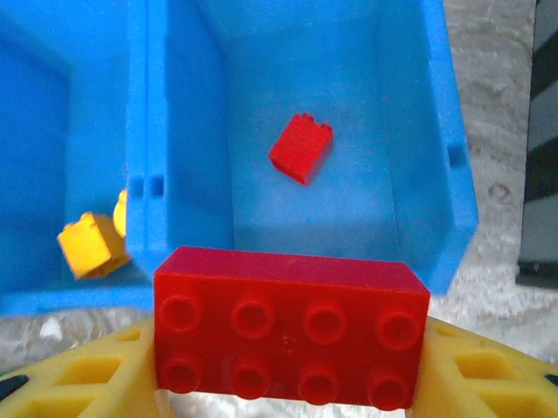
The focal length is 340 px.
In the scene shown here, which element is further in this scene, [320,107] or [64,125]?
[64,125]

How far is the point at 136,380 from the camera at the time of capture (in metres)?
0.064

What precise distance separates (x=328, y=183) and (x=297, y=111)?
6.6cm

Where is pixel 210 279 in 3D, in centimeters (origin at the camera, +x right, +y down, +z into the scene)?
(-1.5, 1.5, 7.2)

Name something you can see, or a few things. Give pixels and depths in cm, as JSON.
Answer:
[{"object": "red eight-stud brick", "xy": [289, 326], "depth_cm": 7.3}, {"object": "small red brick", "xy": [301, 148], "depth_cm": 24.1}]

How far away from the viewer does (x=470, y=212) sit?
0.145m

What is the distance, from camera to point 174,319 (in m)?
0.074

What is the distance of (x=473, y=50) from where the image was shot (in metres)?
0.268

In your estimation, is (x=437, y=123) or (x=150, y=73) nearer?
(x=437, y=123)

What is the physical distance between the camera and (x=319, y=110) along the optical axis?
27.7 cm

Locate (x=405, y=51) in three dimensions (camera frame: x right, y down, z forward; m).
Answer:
(0.072, -0.091, 0.195)

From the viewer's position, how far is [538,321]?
0.765 ft

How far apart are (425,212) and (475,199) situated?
3.7 cm

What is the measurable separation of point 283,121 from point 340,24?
0.314ft

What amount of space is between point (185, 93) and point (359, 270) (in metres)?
0.167

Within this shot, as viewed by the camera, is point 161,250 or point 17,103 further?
point 17,103

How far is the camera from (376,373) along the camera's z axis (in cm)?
6.7

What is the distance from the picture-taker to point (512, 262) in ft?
0.791
